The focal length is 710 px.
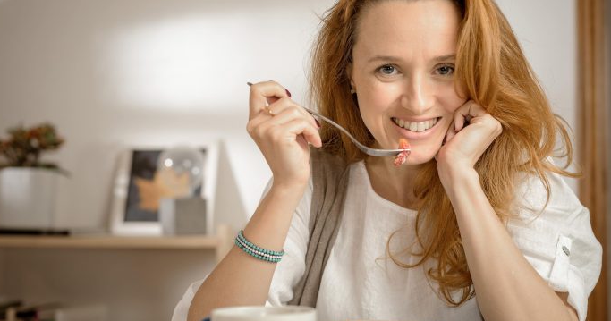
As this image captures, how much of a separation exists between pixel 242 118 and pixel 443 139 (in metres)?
1.39

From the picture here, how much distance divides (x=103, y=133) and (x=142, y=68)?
29 cm

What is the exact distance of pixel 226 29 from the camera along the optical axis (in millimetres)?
2641

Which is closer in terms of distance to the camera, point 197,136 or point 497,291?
point 497,291

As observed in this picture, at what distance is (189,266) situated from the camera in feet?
8.55

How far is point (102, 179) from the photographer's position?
8.87ft

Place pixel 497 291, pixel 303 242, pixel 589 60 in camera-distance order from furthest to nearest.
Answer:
pixel 589 60 → pixel 303 242 → pixel 497 291

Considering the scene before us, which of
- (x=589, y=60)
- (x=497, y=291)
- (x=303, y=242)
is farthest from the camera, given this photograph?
(x=589, y=60)

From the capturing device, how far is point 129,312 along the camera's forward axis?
2.65 m

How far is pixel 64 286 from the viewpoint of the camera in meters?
2.72

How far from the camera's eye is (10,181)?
8.27 feet

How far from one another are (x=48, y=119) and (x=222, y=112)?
71cm

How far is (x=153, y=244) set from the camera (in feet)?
7.49

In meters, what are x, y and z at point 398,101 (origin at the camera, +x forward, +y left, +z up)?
(1.28, -0.17, 0.11)

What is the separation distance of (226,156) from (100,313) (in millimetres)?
737

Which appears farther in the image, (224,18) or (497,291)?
(224,18)

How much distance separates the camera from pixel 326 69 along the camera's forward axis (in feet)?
4.85

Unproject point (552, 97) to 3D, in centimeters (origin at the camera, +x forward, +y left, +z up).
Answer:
(240, -84, 21)

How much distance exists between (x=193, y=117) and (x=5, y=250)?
36.2 inches

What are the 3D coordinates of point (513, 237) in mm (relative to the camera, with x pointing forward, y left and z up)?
(1214, -356, -132)

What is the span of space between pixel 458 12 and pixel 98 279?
1.91m

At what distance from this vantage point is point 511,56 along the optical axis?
4.25ft
